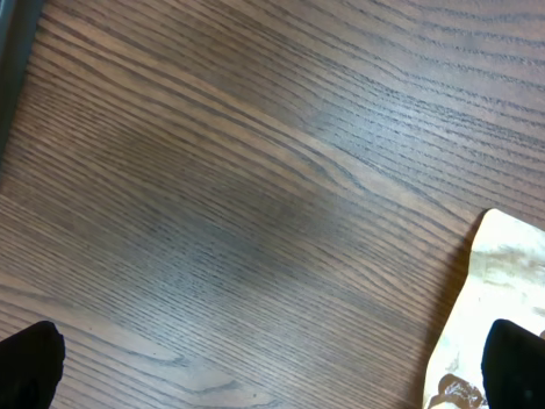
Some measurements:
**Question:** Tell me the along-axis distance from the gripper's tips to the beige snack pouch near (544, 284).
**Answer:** 11.0 cm

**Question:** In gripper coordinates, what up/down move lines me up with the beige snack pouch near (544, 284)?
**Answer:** down by 6.5 cm

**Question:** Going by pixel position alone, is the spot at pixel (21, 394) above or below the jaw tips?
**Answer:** below

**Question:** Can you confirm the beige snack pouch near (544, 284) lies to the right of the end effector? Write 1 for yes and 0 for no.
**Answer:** 1

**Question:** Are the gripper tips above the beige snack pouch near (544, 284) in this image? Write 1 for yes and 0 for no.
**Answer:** 0

